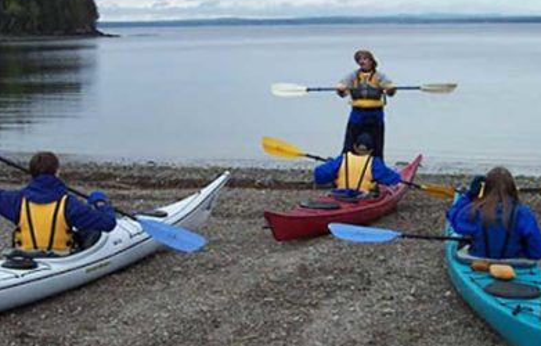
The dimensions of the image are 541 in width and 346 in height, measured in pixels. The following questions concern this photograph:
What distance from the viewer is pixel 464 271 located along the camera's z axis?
6.81 meters

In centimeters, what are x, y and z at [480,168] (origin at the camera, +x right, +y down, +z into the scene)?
(436, -10, 1750)

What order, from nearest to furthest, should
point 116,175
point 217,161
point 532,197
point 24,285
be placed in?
point 24,285 → point 532,197 → point 116,175 → point 217,161

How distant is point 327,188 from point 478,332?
7150 millimetres

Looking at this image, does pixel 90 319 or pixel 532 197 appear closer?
pixel 90 319

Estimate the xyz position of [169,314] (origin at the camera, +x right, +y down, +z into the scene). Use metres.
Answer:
(-0.82, 1.15, 6.92)

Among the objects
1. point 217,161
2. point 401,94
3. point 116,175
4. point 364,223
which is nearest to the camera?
point 364,223

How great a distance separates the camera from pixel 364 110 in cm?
1058

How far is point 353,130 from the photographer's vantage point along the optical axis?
10.8 metres

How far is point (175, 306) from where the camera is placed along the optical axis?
7109 millimetres

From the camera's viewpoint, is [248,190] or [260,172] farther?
[260,172]

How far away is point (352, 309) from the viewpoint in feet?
22.7

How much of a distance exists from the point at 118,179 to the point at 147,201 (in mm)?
2841

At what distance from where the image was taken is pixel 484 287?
6295 millimetres

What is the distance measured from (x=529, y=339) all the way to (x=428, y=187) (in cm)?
429

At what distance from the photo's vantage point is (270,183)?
14.0 m

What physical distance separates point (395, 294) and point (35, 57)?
2288 inches

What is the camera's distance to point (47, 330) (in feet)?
22.1

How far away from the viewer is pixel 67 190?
7.36 metres

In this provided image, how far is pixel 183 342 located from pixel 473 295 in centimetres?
224

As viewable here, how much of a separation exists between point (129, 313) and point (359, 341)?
1.94 m

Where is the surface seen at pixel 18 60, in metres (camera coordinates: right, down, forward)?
(-16.56, -7.40, 57.31)

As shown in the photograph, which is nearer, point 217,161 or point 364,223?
point 364,223
